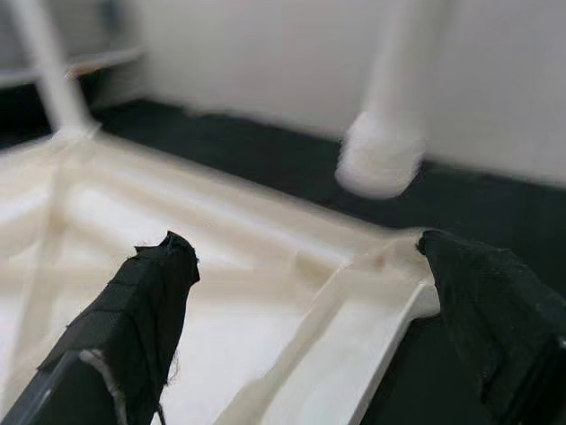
Q: Does the surface at <451, 249> or the surface at <278, 308> sit farther from the camera? Tell me briefly.
A: The surface at <278, 308>, I'd say.
Q: Distance from camera to the surface at <146, 362>: does it exceed 5 cm? Yes or no?
A: yes
Q: What depth would a depth sensor at the camera report for the surface at <505, 323>, in centimetres? No need to be exact. Tell me briefly.
A: Somewhere near 7 cm.
Q: From where the camera sits, does the surface at <483, 290> lie nearer than the surface at <363, 193>? Yes or no?
A: yes
Q: What depth would a depth sensor at the camera report for the surface at <155, 293>, in centimetres? No need to be exact. Tell me briefly.
A: Maybe 8 cm.
